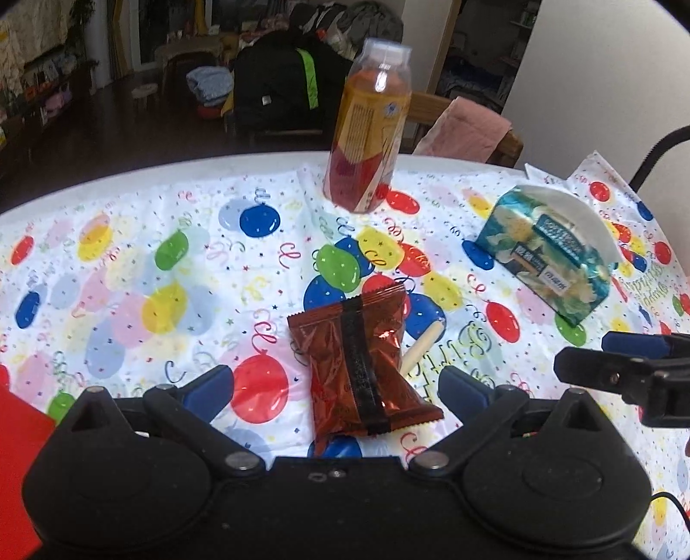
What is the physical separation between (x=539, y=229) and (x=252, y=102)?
157.4cm

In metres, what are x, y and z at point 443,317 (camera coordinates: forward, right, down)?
(0.273, 0.092, 0.021)

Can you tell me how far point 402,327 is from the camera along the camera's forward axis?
0.675ft

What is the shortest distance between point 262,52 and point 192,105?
1212 mm

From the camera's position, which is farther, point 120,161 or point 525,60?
point 120,161

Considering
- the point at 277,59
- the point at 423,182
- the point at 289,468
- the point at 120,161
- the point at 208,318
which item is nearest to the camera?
the point at 289,468

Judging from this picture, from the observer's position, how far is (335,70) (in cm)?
136.6

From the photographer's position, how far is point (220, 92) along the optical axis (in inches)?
71.42

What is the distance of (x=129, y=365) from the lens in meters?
0.20

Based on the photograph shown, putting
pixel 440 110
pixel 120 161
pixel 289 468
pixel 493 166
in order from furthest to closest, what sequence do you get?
pixel 120 161 → pixel 440 110 → pixel 493 166 → pixel 289 468

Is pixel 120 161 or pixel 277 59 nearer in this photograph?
pixel 277 59

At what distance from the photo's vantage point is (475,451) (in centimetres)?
6.1

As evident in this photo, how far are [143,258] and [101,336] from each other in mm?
88

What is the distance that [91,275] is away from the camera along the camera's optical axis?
0.24 m

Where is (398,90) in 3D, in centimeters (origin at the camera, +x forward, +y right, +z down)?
(24.8, 5.4, -18.6)

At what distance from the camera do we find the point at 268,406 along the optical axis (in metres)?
0.21

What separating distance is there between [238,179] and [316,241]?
0.468 feet

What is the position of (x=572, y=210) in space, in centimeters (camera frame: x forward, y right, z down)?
(25.6, 23.7, -8.4)

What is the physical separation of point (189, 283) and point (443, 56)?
6.810 ft

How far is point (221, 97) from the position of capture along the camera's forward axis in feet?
6.03

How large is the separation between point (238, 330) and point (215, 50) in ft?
10.57

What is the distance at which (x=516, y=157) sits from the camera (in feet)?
2.13

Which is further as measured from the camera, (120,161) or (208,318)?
(120,161)
